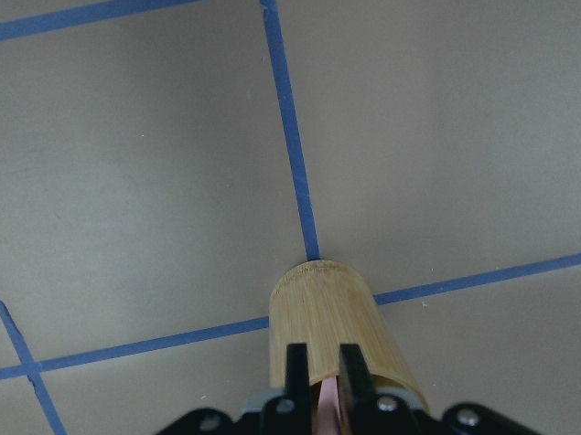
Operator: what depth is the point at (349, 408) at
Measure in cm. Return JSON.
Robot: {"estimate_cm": 12}
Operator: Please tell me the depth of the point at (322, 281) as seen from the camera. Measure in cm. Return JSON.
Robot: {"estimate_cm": 29}
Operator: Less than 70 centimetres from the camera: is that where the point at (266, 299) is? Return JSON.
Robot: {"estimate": true}
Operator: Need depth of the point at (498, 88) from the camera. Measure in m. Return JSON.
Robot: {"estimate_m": 0.29}
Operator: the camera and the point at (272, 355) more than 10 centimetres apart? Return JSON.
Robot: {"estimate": true}
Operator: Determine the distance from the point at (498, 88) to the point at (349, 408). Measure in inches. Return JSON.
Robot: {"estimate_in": 10}
